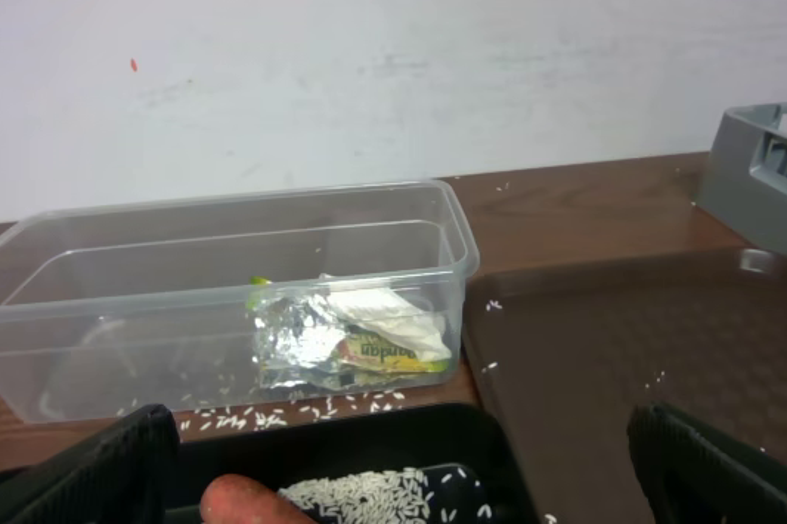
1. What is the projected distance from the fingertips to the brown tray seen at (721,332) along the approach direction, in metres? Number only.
0.218
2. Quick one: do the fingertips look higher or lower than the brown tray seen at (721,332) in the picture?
lower
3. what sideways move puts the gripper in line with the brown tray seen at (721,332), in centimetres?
23.1 right
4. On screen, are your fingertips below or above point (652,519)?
above
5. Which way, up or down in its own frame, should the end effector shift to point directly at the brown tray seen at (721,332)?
down
